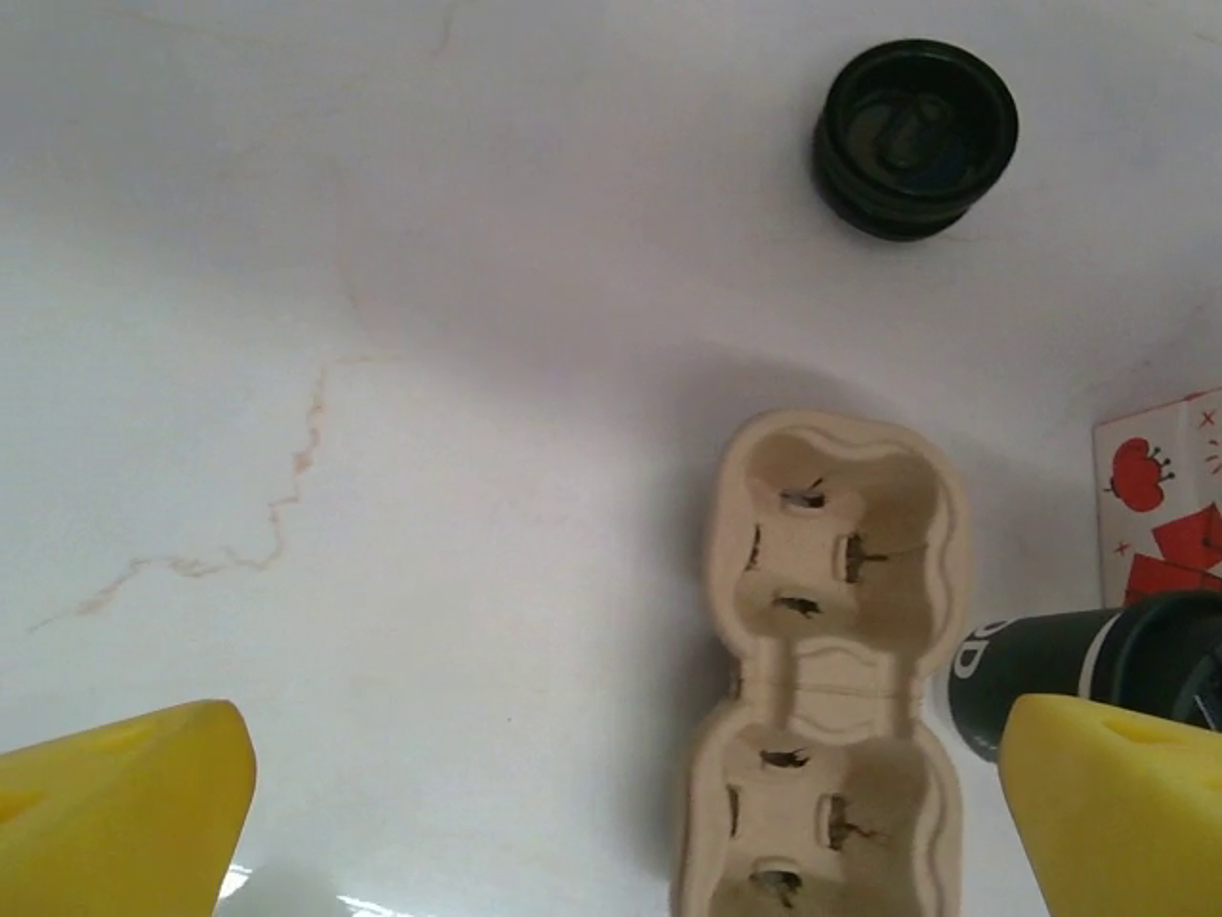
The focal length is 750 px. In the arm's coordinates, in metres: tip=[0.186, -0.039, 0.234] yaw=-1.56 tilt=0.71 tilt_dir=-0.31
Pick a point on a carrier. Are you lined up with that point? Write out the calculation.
Carrier: at (831, 648)
Going straight down, the gripper lands at: (483, 661)
Gap right in the picture ≈ 0.123 m
Gap up in the picture ≈ 0.005 m
Picture right, in the arm's axes = (cos(yaw), sin(yaw)) = (cos(-1.56), sin(-1.56)) = (0.011, -1.000)
Picture up, in the arm's axes = (-sin(yaw), cos(yaw)) = (1.000, 0.011)
Move = gap right · picture right + gap up · picture up = 0.123 · (0.011, -1.000) + 0.005 · (1.000, 0.011) = (0.006, -0.123) m
New position = tip + move = (0.186, -0.039) + (0.006, -0.123) = (0.192, -0.162) m
Length of the move = √(0.006² + (-0.123)²) = 0.123 m
Lined up (within 0.02 m)? 0.123 ≥ 0.02, so no
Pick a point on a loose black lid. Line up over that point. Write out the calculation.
Loose black lid: at (915, 140)
Going straight down, the gripper lands at: (483, 661)
Gap right in the picture ≈ 0.200 m
Gap up in the picture ≈ 0.244 m
Picture right, in the arm's axes = (cos(yaw), sin(yaw)) = (cos(-1.56), sin(-1.56)) = (0.011, -1.000)
Picture up, in the arm's axes = (-sin(yaw), cos(yaw)) = (1.000, 0.011)
Move = gap right · picture right + gap up · picture up = 0.200 · (0.011, -1.000) + 0.244 · (1.000, 0.011) = (0.246, -0.197) m
New position = tip + move = (0.186, -0.039) + (0.246, -0.197) = (0.432, -0.236) m
Length of the move = √(0.246² + (-0.197)²) = 0.315 m
Lined up to begin with (within 0.02 m)? 0.315 ≥ 0.02, so no
